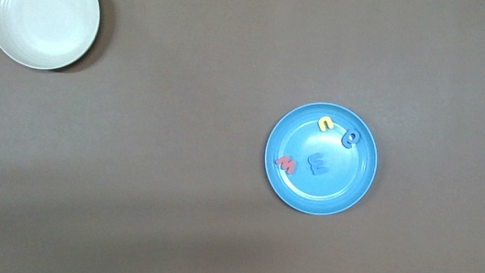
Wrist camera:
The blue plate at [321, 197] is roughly twenty centimetres across.
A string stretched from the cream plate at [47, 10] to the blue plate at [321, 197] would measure sixty centimetres.
